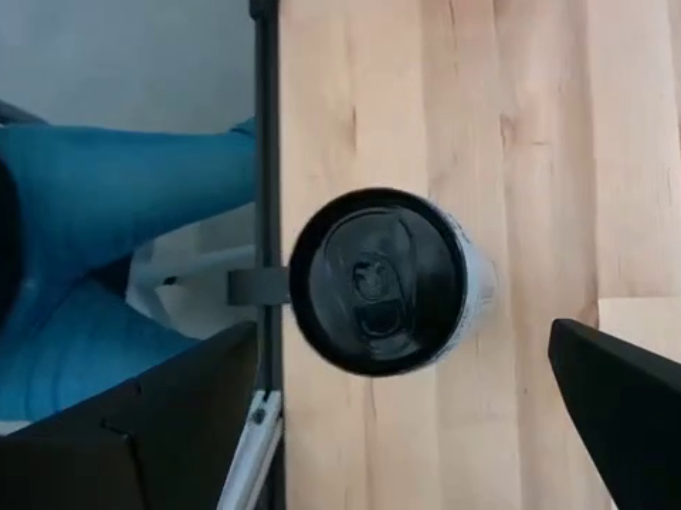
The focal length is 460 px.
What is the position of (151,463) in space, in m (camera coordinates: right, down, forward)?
(-0.026, 0.029, 0.065)

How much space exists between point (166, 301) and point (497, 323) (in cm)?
104.6

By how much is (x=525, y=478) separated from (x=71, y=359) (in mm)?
557

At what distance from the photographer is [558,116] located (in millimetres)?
256

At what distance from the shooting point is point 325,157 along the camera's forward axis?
0.309 metres

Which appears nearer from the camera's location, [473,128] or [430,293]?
[430,293]

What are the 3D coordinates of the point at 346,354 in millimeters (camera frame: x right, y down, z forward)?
(2, 27, 123)

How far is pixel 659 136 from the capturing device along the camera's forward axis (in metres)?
0.236

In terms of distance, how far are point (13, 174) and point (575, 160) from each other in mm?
611

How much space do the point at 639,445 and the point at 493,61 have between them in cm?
25.1

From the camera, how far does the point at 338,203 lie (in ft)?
0.420

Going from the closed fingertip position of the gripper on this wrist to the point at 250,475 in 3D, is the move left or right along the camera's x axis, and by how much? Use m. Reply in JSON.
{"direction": "left", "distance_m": 0.070}

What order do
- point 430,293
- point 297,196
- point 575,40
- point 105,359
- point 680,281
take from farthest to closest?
1. point 105,359
2. point 297,196
3. point 575,40
4. point 680,281
5. point 430,293

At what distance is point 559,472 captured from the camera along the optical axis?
0.240 metres

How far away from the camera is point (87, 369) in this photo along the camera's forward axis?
1.956 feet

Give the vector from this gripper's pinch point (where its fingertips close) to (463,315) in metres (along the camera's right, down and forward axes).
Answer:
(0.014, -0.004, 0.007)

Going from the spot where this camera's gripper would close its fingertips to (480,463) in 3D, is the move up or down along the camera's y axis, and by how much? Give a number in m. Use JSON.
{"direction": "down", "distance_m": 0.099}

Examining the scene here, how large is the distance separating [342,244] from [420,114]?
0.618 ft

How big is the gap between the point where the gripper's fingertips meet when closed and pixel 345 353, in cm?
2.3

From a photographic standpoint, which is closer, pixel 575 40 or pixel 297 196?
pixel 575 40

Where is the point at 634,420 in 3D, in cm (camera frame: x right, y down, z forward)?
(5.0, 2.8, 7.6)

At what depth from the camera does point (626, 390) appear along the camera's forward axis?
77 millimetres

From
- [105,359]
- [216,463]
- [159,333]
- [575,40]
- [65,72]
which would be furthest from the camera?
[65,72]

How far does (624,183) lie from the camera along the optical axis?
0.789 ft

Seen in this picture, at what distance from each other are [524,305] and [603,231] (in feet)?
0.191

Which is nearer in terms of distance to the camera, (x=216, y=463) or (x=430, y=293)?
(x=216, y=463)

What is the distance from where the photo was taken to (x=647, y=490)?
0.073m
